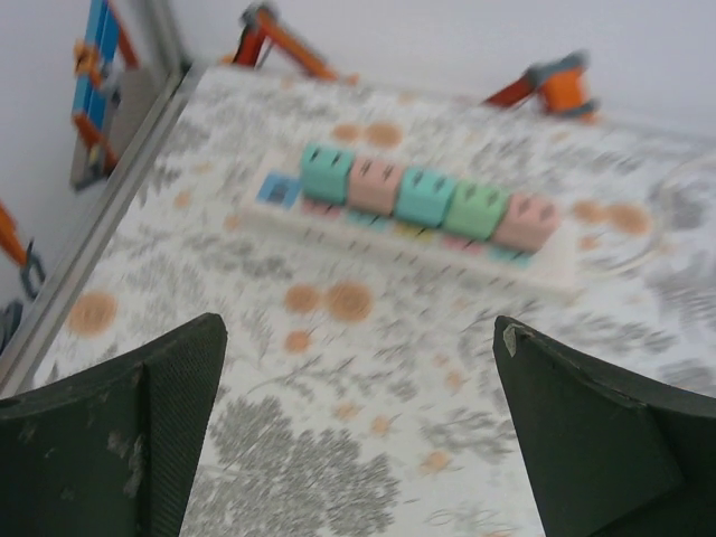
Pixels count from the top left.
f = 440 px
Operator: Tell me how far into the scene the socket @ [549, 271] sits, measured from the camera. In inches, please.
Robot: Approx. 15.3 inches
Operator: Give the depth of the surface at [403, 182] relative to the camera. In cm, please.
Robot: Approx. 35.2 centimeters
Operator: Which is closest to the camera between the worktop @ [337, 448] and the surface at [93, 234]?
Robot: The worktop @ [337, 448]
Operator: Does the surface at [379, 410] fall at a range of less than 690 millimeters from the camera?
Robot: Yes
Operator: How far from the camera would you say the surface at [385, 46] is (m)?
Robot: Approx. 0.505 meters
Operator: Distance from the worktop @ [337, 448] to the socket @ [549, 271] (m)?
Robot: Approx. 0.237 meters
